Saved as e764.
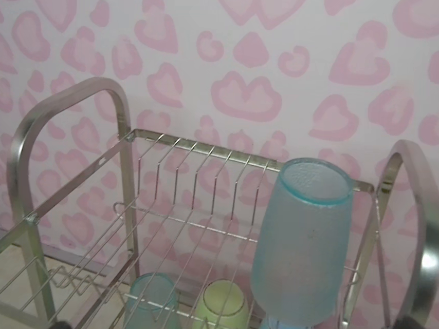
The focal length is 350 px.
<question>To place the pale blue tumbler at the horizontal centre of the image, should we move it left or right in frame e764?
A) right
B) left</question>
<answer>B)</answer>
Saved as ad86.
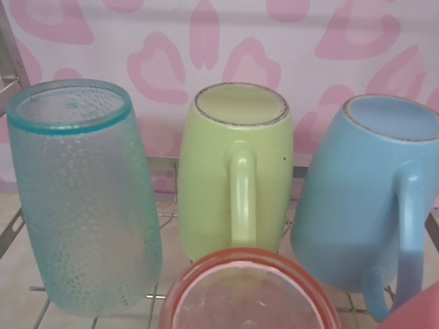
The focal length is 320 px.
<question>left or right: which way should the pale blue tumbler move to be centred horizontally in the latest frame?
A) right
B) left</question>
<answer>A)</answer>
